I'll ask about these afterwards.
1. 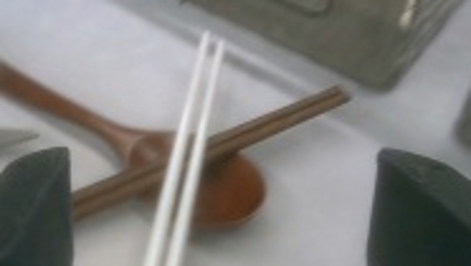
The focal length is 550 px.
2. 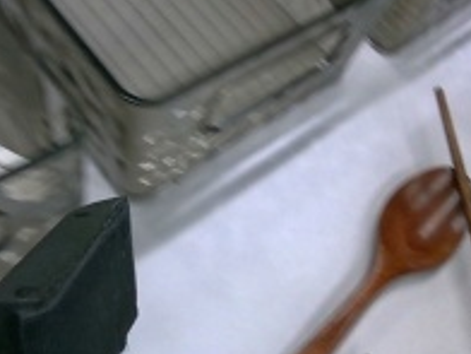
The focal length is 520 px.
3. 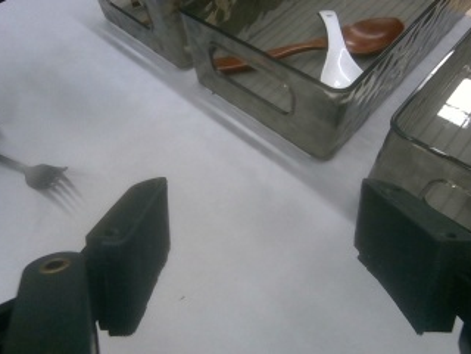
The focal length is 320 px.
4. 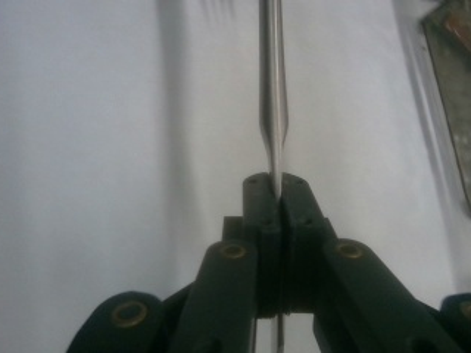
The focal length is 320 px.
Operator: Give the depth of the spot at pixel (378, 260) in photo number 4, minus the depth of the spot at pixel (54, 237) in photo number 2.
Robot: -0.8 in
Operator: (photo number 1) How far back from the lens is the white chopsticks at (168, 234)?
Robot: approximately 8.9 in
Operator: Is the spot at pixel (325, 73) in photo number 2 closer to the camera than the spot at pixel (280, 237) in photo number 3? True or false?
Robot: false
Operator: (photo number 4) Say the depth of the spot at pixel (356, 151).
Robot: approximately 7.3 in
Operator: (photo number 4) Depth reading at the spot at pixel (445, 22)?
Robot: approximately 8.2 in
